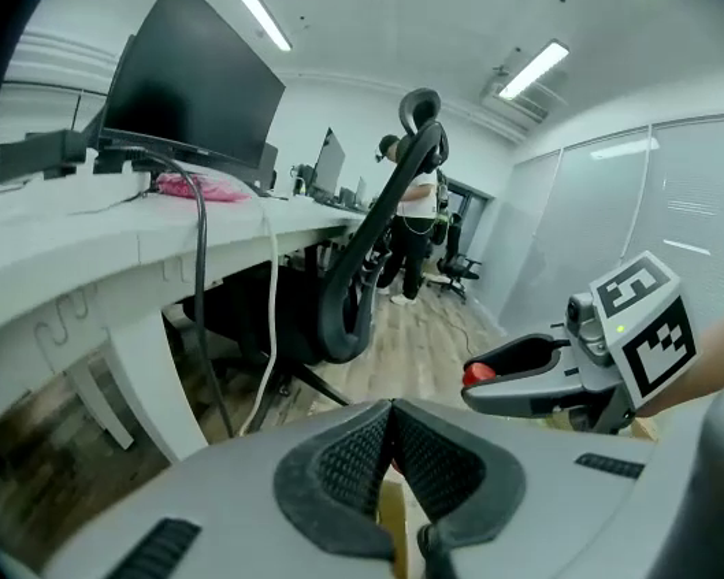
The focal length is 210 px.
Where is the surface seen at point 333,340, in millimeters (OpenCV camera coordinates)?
(-74, 128, 516)

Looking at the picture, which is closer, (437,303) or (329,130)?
(329,130)

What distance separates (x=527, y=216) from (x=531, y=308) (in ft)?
4.181

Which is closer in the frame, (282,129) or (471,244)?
(282,129)

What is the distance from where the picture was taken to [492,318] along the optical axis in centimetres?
235.7

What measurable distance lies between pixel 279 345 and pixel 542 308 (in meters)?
2.189

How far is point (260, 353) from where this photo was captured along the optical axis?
514 mm

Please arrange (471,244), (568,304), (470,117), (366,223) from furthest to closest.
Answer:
(471,244)
(470,117)
(366,223)
(568,304)

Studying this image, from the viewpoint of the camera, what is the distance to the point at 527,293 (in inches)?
71.69

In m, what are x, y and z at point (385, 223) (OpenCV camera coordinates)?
(0.047, -0.138, 0.422)

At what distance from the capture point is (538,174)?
1.989 m

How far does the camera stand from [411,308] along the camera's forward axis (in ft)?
6.948

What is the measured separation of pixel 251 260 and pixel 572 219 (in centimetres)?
248.4

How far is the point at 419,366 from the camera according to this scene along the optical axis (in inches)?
49.43

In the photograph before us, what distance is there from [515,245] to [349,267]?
274.4 centimetres

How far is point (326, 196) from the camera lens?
1.627 m

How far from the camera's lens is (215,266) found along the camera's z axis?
0.193 m

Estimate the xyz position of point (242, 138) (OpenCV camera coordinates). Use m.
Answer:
(-0.423, -0.523, 0.596)

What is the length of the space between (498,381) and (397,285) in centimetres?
260.9

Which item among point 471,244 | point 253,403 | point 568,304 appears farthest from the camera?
point 471,244

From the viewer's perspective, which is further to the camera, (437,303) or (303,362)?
(437,303)

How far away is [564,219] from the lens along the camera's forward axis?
4.809 feet

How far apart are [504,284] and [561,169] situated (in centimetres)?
159.2
